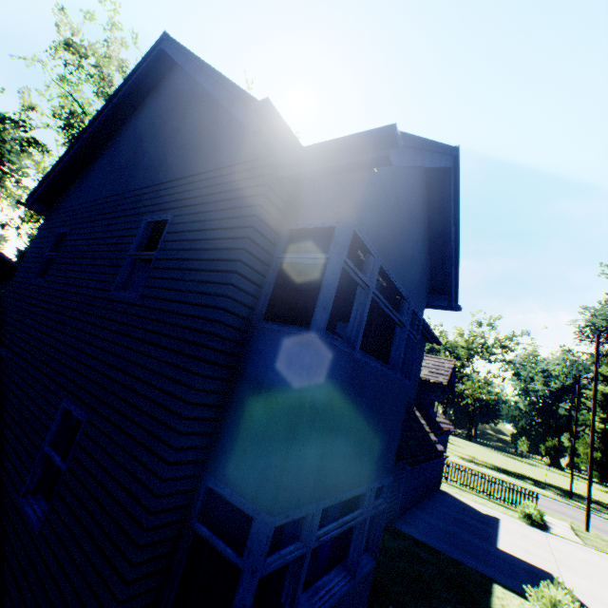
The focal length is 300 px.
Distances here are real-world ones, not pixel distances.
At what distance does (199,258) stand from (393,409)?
4.55 metres

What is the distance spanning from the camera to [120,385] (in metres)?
4.41

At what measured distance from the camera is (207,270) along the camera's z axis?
4246 mm

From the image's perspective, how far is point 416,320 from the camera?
7121 mm

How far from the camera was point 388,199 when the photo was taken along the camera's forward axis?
15.6 feet

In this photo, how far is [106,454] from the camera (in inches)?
158

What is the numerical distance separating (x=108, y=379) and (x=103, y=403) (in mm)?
345

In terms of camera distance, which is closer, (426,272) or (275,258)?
(275,258)

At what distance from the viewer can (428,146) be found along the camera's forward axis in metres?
4.20

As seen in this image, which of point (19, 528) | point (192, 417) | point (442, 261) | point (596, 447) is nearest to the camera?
point (192, 417)

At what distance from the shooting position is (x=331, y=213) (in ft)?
13.5

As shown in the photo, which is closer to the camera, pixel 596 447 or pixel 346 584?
pixel 346 584

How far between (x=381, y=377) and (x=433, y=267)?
130 inches

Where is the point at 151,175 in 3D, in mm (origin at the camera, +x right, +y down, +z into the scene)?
(-3282, -2771, 6543)

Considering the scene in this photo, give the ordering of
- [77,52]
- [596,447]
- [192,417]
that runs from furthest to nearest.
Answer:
[596,447] > [77,52] > [192,417]

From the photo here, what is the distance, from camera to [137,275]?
1259cm

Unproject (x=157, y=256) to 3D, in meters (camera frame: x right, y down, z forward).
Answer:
(-2.49, -0.81, 5.16)

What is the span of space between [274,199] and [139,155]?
5171mm

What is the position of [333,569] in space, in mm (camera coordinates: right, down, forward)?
(530, 4702, 5383)

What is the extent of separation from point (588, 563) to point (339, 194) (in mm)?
18355

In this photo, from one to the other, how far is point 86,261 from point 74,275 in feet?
1.57

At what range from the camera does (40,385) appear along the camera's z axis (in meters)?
5.85

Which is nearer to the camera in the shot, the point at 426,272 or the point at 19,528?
the point at 19,528
